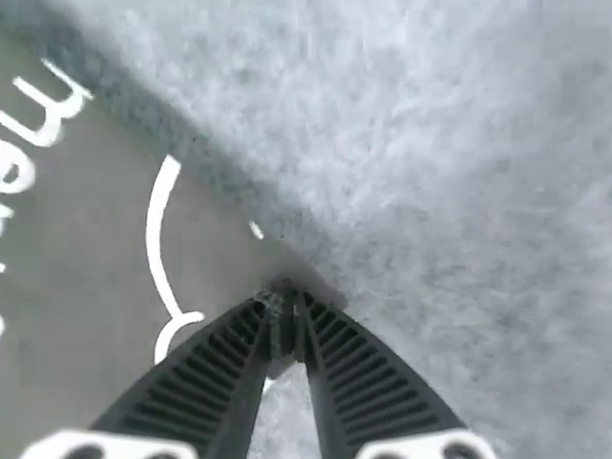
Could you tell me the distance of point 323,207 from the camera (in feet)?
0.460

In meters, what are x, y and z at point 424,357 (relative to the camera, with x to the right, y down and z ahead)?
(0.039, 0.042, 0.150)

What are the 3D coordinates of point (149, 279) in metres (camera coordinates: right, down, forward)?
(-0.044, 0.014, 0.131)

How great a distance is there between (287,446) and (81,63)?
131 mm

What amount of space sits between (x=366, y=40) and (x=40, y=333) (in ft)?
0.408

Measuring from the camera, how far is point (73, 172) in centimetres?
12.4

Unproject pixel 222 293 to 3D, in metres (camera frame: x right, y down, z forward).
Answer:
(-0.024, 0.018, 0.134)

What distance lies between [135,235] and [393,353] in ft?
0.246

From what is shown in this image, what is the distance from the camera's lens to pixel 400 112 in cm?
13.8

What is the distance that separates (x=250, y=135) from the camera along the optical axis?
13.6 cm

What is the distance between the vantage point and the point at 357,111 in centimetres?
13.7

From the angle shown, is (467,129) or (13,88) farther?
(467,129)

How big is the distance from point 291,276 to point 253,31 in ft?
0.235

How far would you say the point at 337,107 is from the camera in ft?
0.448

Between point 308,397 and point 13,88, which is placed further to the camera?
point 308,397

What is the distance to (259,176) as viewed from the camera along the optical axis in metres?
0.138

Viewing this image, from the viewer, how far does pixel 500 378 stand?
0.152 m

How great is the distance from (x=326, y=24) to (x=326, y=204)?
52 mm

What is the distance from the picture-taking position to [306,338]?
11.6 centimetres

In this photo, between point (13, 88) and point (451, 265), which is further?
point (451, 265)

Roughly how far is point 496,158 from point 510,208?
17 mm
